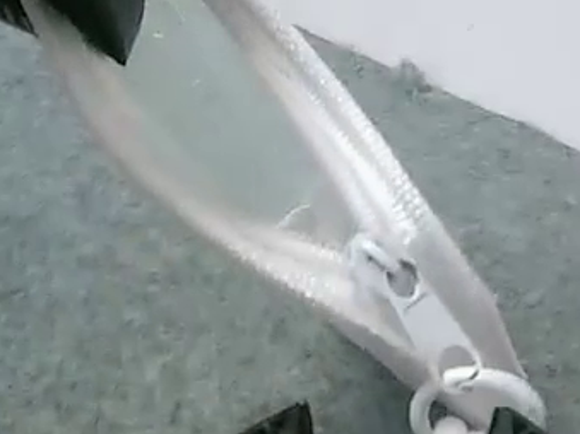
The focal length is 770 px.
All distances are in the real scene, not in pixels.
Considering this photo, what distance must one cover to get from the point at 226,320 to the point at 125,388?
5.9 cm

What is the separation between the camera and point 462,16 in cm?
56.5

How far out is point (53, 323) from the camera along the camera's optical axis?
368 millimetres

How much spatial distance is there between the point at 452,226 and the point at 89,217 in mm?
202

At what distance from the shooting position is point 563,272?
40.3 centimetres

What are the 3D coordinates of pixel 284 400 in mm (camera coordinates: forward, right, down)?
(327, -2, 78)

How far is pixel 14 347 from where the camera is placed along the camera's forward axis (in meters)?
0.355

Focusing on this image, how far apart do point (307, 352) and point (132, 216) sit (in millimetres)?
144

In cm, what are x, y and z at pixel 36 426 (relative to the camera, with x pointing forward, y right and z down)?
(31.7, -10.0, 8.4)

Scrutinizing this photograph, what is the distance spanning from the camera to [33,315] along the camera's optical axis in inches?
14.70

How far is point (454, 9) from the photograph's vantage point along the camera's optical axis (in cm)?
56.8

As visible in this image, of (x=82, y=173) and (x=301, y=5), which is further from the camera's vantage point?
(x=301, y=5)

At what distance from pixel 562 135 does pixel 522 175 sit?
77 millimetres

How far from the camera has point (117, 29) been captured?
15.5cm

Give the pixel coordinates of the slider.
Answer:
[390, 275]

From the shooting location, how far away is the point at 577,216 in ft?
1.475

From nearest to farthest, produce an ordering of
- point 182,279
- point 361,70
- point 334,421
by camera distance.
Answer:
point 334,421
point 182,279
point 361,70

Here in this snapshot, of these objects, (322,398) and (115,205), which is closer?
(322,398)
